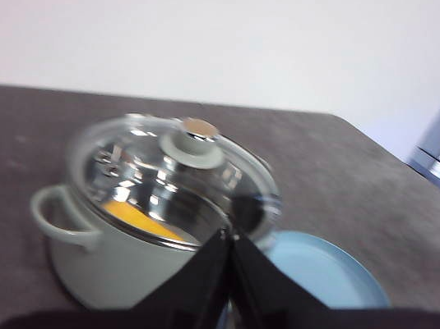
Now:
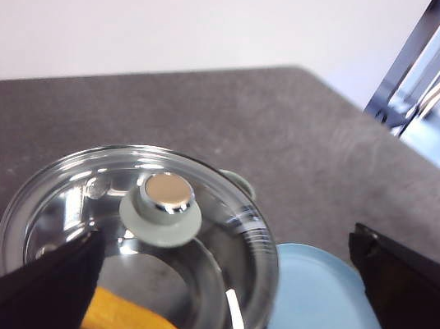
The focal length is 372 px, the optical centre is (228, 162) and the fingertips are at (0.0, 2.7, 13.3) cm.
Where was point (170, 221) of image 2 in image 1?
[198, 153]
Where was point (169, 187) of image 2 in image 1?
[200, 126]
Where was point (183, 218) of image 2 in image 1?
[207, 154]
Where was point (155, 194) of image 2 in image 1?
[189, 127]
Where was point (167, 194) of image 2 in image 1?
[198, 128]
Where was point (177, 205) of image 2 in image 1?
[203, 136]
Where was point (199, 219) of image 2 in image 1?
[219, 157]
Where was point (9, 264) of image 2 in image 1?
[76, 163]
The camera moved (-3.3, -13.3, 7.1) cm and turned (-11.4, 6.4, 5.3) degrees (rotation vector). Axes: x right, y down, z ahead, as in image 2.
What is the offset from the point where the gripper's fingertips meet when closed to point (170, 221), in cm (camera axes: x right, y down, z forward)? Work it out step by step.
Match in image 1: (198, 153)
Lens distortion: small
Corrected for the turn = (198, 153) rotated by (11.4, -6.4, -5.3) degrees = (150, 82)
Disparity in y = 82 − 221 = -139 px
Pixels from centre = 82 − 162 = -80 px
Depth = (focal length × move down − pixels from centre × move ahead) / disparity = (372 × (-13.3) − (-80) × 7.1) / (-139) = (-4947.6 − (-568)) / (-139) = -4379.6 / (-139) = 31.5 cm
Right of the camera = (x − centre x) × depth / focal length = (170 − 228) × 31.5 / 372 = -4.9 cm
Down from the camera = (y − centre y) × depth / focal length = (221 − 162) × 31.5 / 372 = 5.0 cm
From the fingertips = (right, down, depth) − fingertips = (-4.9, 5.0, 31.5) − (0.0, 2.7, 13.3) = (-4.9, 2.3, 18.2) cm
Would the fingertips close on that exact spot? no
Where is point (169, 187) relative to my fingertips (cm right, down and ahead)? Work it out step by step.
Match in image 1: (200, 126)
Lens distortion: small
Corrected for the turn = (200, 126) rotated by (11.4, -6.4, -5.3) degrees = (149, 53)
Disparity in y = 53 − 187 = -134 px
Pixels from centre = 53 − 162 = -109 px
Depth = (focal length × move down − pixels from centre × move ahead) / disparity = (372 × (-13.3) − (-109) × 7.1) / (-134) = (-4947.6 − (-773.9)) / (-134) = -4173.7 / (-134) = 31.1 cm
Right of the camera = (x − centre x) × depth / focal length = (169 − 228) × 31.1 / 372 = -4.9 cm
Down from the camera = (y − centre y) × depth / focal length = (187 − 162) × 31.1 / 372 = 2.1 cm
From the fingertips = (right, down, depth) − fingertips = (-4.9, 2.1, 31.1) − (0.0, 2.7, 13.3) = (-4.9, -0.6, 17.8) cm
Would the fingertips close on that exact spot? no
